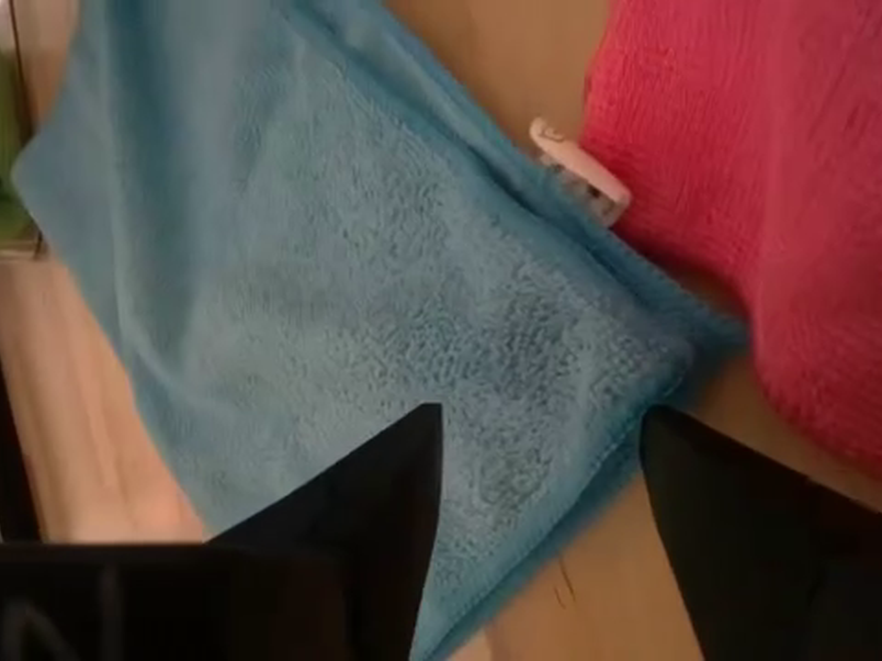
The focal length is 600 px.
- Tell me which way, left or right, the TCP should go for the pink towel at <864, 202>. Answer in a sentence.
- For the pink towel at <864, 202>, it's right.
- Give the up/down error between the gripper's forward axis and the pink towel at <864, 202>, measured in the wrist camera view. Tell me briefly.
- About 1.8 inches up.
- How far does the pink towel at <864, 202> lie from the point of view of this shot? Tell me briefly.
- 3.0 inches.
